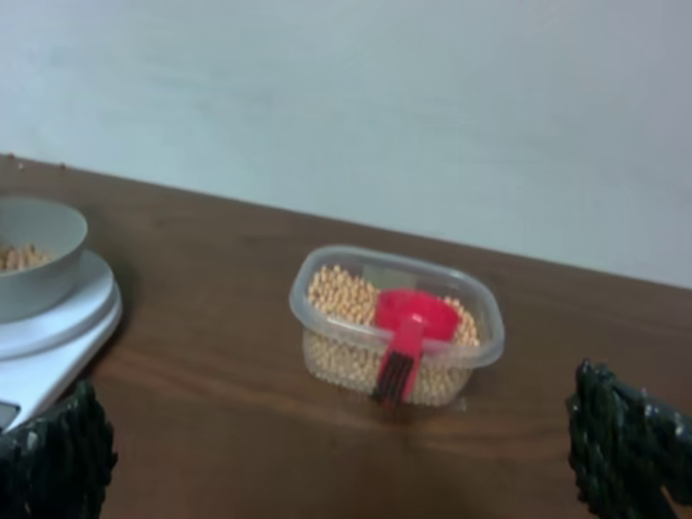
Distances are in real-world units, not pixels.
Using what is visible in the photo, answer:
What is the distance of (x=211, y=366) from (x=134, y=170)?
385 mm

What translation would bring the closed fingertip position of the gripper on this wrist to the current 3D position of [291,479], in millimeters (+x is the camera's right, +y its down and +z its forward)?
(-30, 103, 195)

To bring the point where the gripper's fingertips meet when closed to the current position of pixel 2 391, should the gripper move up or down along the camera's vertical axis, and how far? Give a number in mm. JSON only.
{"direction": "down", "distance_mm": 47}

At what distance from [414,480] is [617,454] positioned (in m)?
0.254

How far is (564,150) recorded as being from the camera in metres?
0.574

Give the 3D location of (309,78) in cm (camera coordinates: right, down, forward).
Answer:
(-4.4, -21.6, 55.6)

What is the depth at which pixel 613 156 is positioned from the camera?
22.58 inches

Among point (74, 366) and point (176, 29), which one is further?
point (176, 29)

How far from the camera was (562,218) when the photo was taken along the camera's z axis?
0.613 meters

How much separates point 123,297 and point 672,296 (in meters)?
0.653

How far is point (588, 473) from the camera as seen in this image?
3.43 inches

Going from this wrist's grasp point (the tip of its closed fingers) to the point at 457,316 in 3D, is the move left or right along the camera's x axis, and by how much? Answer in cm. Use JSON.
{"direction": "right", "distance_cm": 9.0}

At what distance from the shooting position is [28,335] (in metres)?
0.302

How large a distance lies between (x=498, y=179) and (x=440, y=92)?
132mm

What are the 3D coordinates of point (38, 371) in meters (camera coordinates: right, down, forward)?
(-0.202, 0.073, 0.297)

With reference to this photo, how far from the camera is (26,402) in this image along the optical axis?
0.906ft

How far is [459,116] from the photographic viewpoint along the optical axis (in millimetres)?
564

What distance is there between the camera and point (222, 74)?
0.560 metres

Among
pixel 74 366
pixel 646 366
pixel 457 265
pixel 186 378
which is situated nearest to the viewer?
pixel 74 366

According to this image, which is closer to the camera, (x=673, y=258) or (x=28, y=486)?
(x=28, y=486)

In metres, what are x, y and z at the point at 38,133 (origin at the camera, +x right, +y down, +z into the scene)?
(-0.419, -0.172, 0.613)

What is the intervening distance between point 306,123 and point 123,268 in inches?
10.98

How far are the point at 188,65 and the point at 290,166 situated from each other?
0.567ft

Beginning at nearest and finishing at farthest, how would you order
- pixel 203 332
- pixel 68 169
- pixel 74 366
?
1. pixel 74 366
2. pixel 203 332
3. pixel 68 169

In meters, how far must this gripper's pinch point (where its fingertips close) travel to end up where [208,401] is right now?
0.263

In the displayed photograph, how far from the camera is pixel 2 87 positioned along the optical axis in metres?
0.587

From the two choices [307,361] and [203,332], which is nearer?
[307,361]
